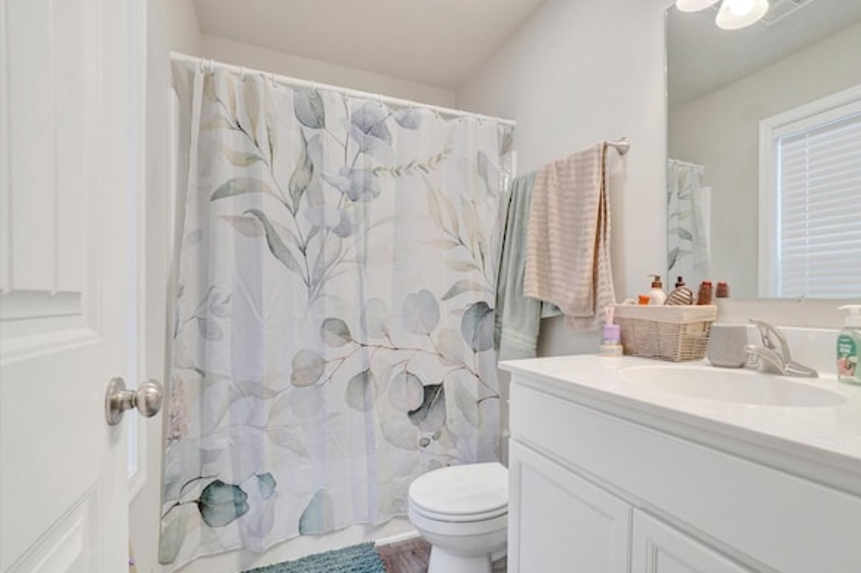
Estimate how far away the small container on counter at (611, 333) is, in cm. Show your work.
Endpoints: (611, 305), (611, 356)
True size ≈ 16.2 cm
Apparent size = 356 − 305 = 51 px
Focal length ≈ 400 px
Distance from the camera = focal length × true size ÷ apparent size = 400 × 16.2 ÷ 51 = 127.1 cm
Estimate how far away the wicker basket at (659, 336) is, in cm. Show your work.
Endpoints: (614, 315), (717, 315)
True size ≈ 29.3 cm
Apparent size = 717 − 614 = 103 px
Distance from the camera = focal length × true size ÷ apparent size = 400 × 29.3 ÷ 103 = 113.8 cm
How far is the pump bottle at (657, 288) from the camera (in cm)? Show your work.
Endpoints: (655, 275), (658, 305)
True size ≈ 9.6 cm
Apparent size = √((658 − 655)² + (305 − 275)²) = 30 px
Distance from the camera = focal length × true size ÷ apparent size = 400 × 9.6 ÷ 30 = 128.0 cm
